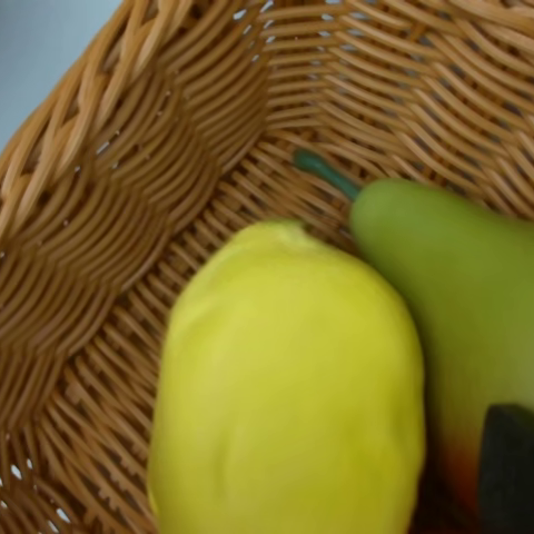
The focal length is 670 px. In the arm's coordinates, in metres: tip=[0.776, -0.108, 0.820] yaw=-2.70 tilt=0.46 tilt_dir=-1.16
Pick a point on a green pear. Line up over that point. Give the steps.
Green pear: at (464, 266)
Going straight down, the gripper lands at: (219, 434)
Error right in the picture ~ 0.052 m
Error up in the picture ~ 0.033 m
Picture right, in the arm's axes = (cos(yaw), sin(yaw)) = (cos(-2.70), sin(-2.70)) = (-0.904, -0.427)
Picture up, in the arm's axes = (-sin(yaw), cos(yaw)) = (0.427, -0.904)
Move = error right * picture right + error up * picture up = 0.052 * (-0.904, -0.427) + 0.033 * (0.427, -0.904) = (-0.033, -0.052) m
New position = tip + move = (0.776, -0.108) + (-0.033, -0.052) = (0.743, -0.160) m
Length of the move = sqrt((-0.033)**2 + (-0.052)**2) = 0.062 m
Lined up before the move (within 0.02 m)? 0.062 >= 0.02, so no
